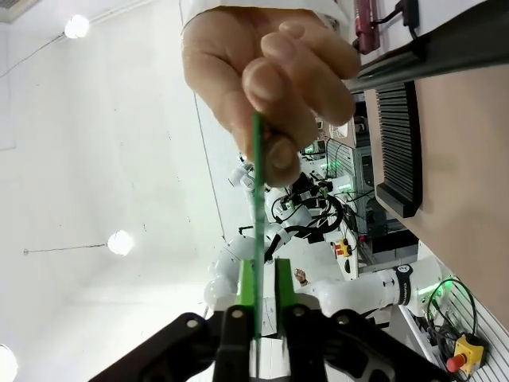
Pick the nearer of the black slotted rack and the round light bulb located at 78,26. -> black slotted rack
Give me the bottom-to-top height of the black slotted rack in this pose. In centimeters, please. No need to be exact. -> 4
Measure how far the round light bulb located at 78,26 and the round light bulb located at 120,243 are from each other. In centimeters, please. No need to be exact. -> 428
